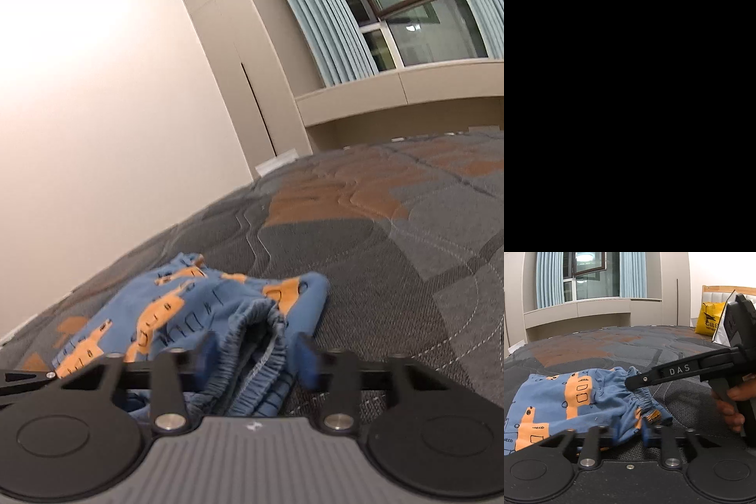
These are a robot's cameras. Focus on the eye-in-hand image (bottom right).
**is pixel (617, 476) nearer to camera compared to pixel (509, 345)**
Yes.

**Checking: how far is pixel (672, 291) from pixel (627, 354)? Use inches.**
75.7 inches.

**Pixel (627, 354): less than 14 inches from camera?**
No.

**Quick one: depth of pixel (672, 291)? Use inches.**
72.5 inches.

**Camera-wise, pixel (664, 402) or pixel (603, 332), which is closer?**
Pixel (664, 402).

**Tell me the distance between the camera and pixel (617, 283). Use inches.**
89.4 inches.

